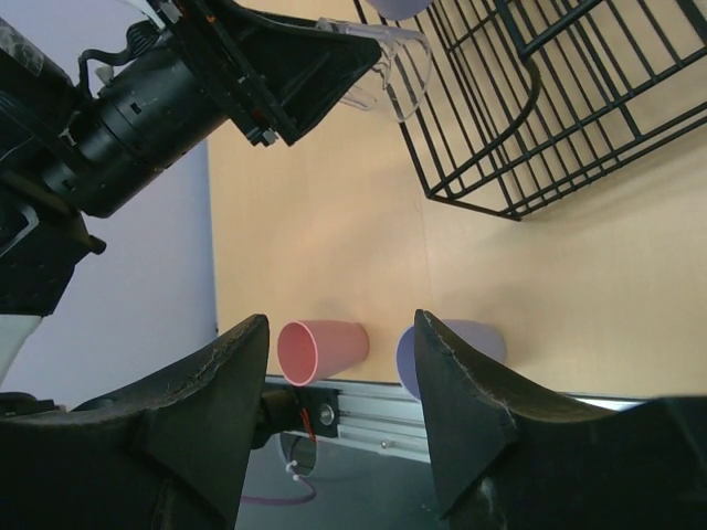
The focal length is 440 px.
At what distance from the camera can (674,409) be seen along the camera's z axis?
0.03m

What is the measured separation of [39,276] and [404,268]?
0.38 m

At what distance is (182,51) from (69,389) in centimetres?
69.7

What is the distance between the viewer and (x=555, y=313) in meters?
0.42

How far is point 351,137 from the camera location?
0.61m

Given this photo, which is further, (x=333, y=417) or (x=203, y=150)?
(x=203, y=150)

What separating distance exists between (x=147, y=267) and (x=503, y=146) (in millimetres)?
678

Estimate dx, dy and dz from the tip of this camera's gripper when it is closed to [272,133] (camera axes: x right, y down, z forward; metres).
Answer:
(-0.045, -0.101, 0.115)

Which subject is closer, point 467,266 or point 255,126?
point 255,126

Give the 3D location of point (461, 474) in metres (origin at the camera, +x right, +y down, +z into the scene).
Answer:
(0.020, 0.040, 0.084)

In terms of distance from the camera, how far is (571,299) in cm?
40.8

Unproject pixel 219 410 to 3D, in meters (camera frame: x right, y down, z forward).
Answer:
(-0.030, 0.031, 0.096)

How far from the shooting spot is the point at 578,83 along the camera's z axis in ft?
1.32

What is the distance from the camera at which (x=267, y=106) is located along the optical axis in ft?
0.81

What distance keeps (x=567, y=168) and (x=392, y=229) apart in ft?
0.71

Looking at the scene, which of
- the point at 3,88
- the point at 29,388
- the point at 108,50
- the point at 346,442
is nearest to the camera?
the point at 3,88

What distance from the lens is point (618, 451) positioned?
0.04m

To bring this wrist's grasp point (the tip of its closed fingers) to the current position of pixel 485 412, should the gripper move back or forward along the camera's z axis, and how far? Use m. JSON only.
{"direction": "back", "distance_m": 0.080}

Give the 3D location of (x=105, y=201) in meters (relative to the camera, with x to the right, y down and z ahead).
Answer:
(-0.154, -0.041, 0.267)

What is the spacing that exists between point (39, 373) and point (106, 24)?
644mm

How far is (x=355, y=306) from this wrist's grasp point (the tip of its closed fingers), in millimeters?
451

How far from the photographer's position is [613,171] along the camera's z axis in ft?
1.25

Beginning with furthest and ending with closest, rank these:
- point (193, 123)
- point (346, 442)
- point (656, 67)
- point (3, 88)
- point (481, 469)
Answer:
point (346, 442), point (656, 67), point (193, 123), point (3, 88), point (481, 469)

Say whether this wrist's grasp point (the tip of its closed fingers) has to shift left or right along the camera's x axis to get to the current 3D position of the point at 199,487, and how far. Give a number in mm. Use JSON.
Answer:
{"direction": "left", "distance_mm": 25}

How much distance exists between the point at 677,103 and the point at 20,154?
465 mm

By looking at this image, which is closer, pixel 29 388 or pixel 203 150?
pixel 29 388

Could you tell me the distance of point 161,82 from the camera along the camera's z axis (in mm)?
241
